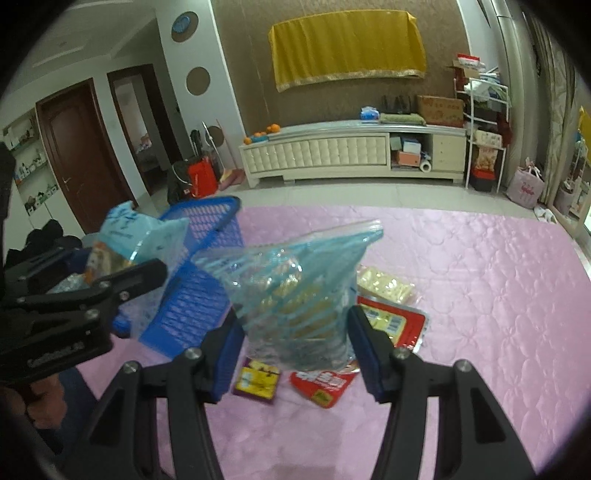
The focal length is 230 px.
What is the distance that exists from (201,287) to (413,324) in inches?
10.25

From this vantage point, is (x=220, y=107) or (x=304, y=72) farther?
(x=220, y=107)

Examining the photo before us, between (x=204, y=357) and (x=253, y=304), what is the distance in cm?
3.5

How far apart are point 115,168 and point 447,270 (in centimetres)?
319.2

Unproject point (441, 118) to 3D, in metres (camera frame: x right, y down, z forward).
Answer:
(0.970, -0.889, 1.096)

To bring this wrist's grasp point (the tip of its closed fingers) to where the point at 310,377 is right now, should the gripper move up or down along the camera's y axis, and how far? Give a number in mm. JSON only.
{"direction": "down", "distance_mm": 104}

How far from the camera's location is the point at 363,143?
1.353m

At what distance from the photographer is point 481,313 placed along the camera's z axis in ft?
0.741

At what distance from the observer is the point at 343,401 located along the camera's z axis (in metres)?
0.199

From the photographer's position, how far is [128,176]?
2208mm

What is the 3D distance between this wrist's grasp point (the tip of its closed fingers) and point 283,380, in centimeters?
15.5

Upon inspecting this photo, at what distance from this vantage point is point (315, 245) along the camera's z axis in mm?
97

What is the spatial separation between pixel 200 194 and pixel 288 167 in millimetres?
880

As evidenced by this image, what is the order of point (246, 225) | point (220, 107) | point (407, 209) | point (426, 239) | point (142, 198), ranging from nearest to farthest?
point (426, 239) → point (407, 209) → point (246, 225) → point (220, 107) → point (142, 198)

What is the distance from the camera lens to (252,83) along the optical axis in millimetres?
1524

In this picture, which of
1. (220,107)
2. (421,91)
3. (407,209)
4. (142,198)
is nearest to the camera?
(407,209)

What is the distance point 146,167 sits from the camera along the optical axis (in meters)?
3.452

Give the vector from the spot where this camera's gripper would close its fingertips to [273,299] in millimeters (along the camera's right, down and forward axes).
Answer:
(-12, -14, -29)

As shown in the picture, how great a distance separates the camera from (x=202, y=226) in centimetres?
39.2

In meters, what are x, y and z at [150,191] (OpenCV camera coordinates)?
(-2.124, -0.871, 2.716)

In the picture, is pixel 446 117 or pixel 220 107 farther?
pixel 220 107

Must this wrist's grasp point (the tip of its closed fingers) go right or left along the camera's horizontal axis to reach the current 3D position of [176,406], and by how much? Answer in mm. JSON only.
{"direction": "left", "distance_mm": 36}

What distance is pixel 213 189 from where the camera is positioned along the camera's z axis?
193.9 centimetres

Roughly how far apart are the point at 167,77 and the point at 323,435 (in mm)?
3917

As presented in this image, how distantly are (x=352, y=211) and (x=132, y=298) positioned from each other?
44.6 centimetres

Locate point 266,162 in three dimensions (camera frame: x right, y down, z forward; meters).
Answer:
(-0.234, -0.685, 1.646)

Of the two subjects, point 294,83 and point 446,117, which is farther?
point 294,83
